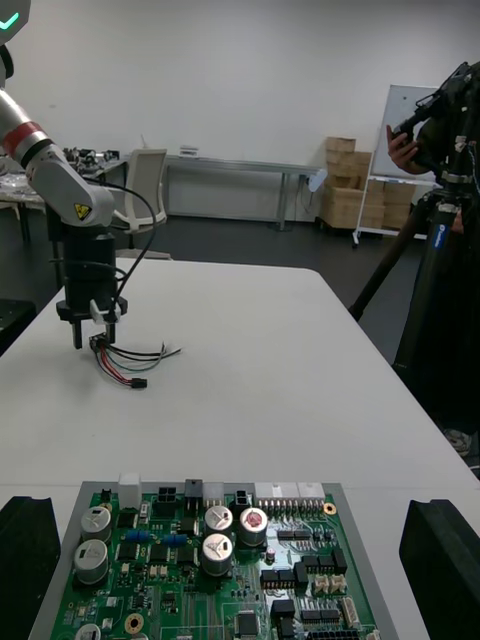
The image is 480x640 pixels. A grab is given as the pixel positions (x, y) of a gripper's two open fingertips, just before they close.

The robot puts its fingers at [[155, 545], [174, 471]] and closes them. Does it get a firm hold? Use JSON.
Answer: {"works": true}

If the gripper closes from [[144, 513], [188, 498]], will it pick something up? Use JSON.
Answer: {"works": false, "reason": "blocked"}

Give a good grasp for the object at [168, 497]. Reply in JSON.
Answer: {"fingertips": [[165, 532], [169, 481]]}

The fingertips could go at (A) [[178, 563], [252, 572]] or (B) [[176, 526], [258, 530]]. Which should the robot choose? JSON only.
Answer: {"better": "A", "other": "blocked"}

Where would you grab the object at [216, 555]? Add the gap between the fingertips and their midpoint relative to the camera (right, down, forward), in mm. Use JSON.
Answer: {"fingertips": [[198, 501], [236, 598]], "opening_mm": 67, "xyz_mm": [-12, 138, 240]}

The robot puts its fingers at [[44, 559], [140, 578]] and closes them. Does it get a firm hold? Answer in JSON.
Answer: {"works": true}

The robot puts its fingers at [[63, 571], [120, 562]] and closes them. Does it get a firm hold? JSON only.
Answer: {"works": true}

